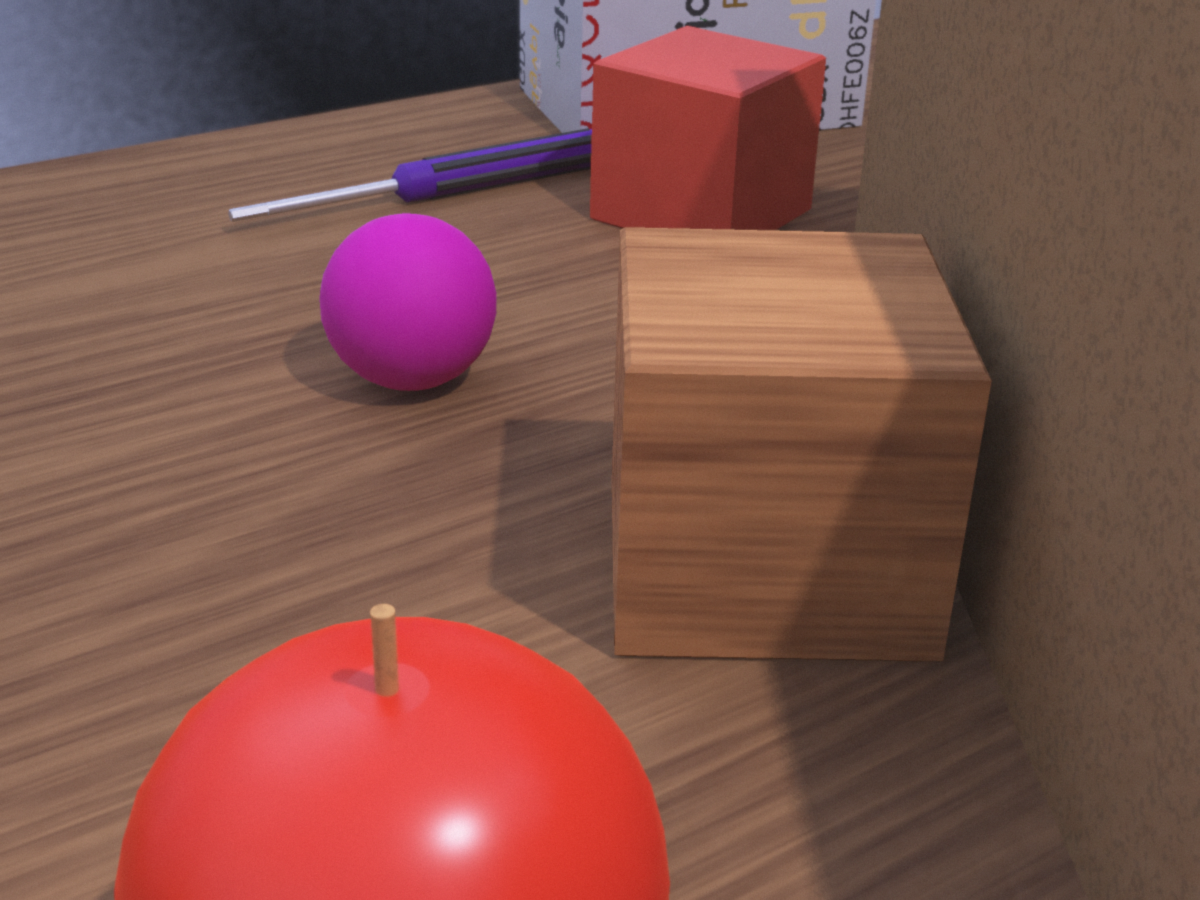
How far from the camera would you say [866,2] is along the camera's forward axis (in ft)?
1.57

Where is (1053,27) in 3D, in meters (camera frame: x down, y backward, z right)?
(-0.062, -0.230, 0.067)

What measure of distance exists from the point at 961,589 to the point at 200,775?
0.16 metres

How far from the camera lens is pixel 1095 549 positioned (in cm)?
21.4

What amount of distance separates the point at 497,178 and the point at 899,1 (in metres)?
0.15

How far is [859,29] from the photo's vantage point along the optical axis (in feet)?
1.58

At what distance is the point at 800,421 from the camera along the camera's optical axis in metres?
0.24

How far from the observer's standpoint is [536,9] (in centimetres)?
49.2

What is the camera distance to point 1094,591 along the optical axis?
215mm

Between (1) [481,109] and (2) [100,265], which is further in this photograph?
(1) [481,109]

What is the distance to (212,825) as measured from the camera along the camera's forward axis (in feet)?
0.51

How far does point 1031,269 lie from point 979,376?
0.067 ft

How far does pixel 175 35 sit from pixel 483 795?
9.162 ft

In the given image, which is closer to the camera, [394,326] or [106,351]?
[394,326]

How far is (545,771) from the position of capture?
0.526 feet

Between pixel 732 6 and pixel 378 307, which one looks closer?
pixel 378 307

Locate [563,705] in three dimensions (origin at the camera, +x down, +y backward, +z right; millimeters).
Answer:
(28, -170, -4)

